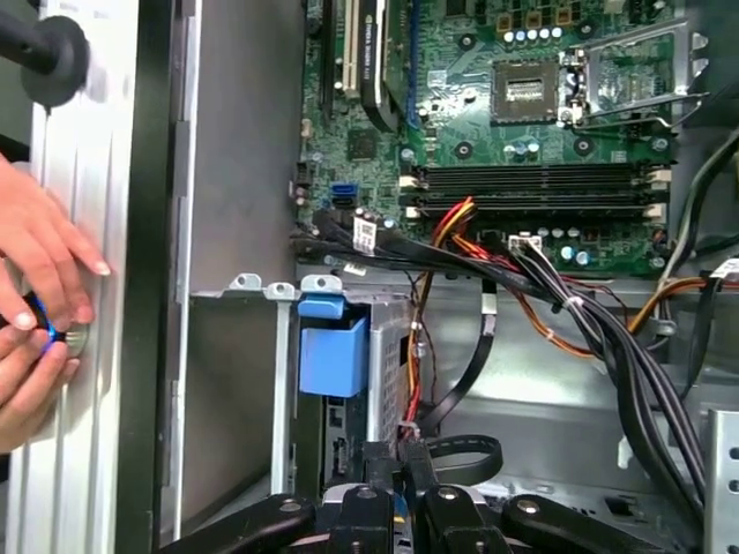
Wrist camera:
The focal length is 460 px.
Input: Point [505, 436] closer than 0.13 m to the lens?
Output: no
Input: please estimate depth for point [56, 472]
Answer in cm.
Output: Maybe 41.5 cm.
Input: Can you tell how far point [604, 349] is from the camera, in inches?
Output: Depth: 8.6 in.
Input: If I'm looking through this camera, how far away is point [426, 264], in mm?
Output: Maybe 248 mm.
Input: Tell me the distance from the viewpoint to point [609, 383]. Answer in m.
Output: 0.296 m.
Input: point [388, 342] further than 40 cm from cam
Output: no
